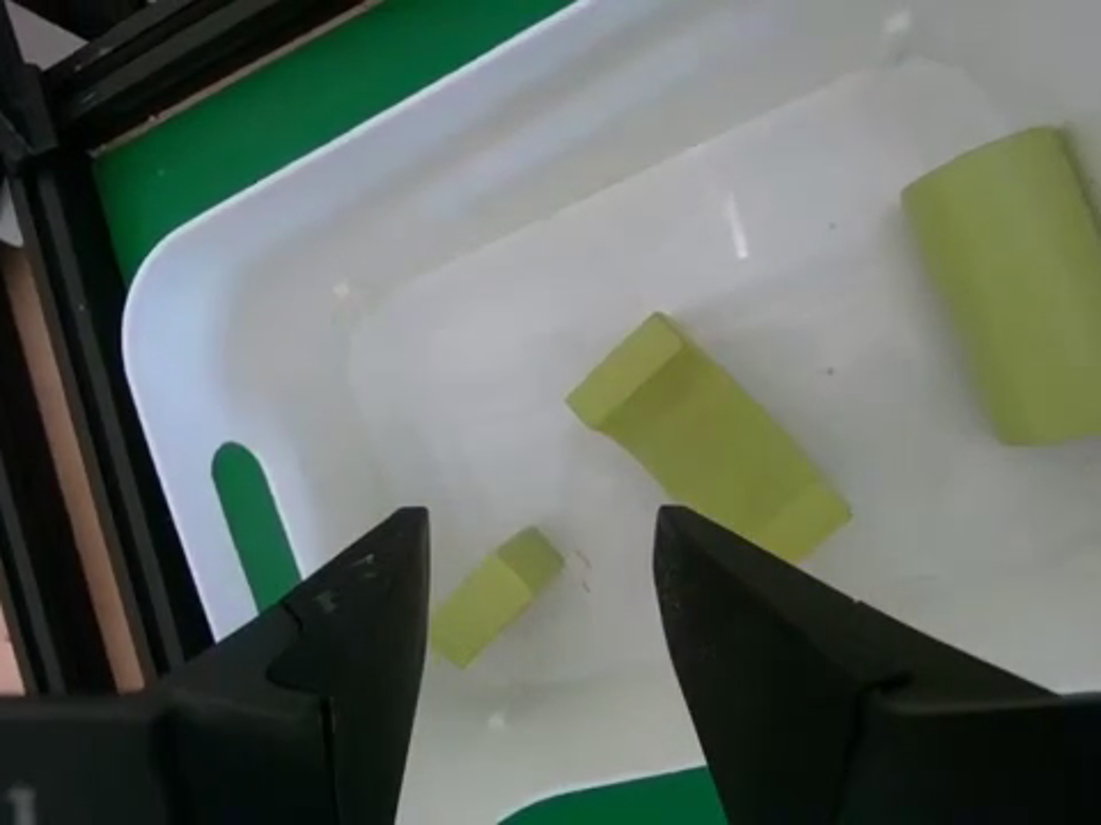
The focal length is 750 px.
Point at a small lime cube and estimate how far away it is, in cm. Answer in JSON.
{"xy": [496, 596], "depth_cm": 18.7}
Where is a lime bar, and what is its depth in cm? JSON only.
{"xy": [709, 438], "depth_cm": 17.3}
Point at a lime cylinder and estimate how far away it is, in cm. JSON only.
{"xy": [1031, 289], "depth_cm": 14.6}
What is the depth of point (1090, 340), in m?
0.14
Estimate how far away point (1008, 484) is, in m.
0.17
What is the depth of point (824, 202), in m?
0.18
